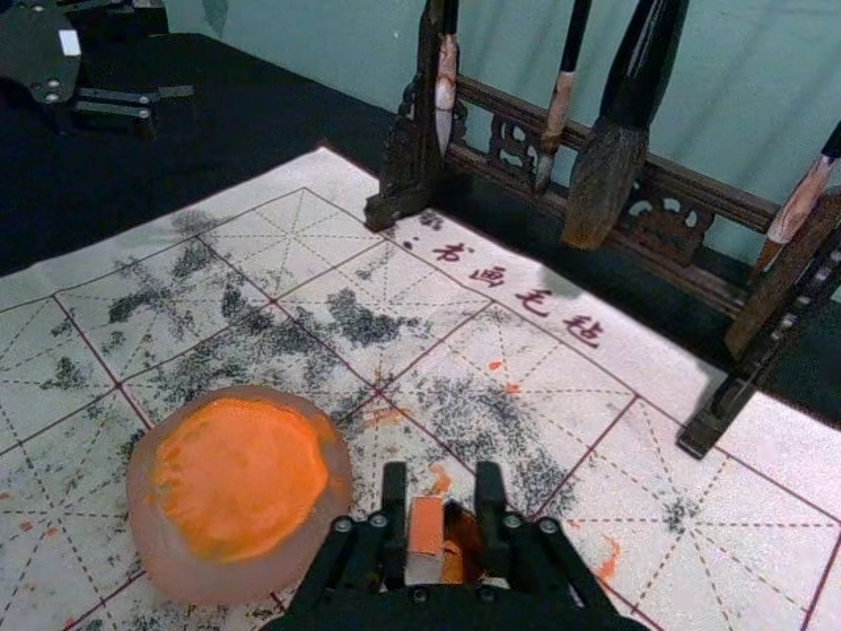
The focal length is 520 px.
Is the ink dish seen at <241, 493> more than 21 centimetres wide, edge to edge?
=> No.
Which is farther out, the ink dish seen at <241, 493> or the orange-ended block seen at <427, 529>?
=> The ink dish.
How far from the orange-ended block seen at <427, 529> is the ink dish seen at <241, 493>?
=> 11.0 centimetres.
